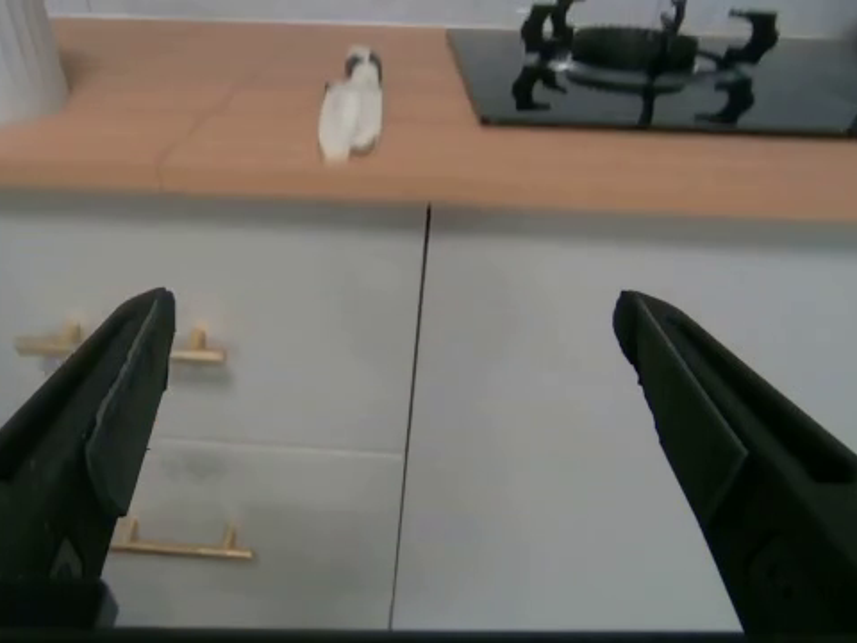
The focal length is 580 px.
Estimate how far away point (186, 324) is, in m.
0.391
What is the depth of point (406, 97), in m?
0.435
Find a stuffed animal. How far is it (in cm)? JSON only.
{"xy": [350, 109], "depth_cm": 36.3}
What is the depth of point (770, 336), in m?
0.369
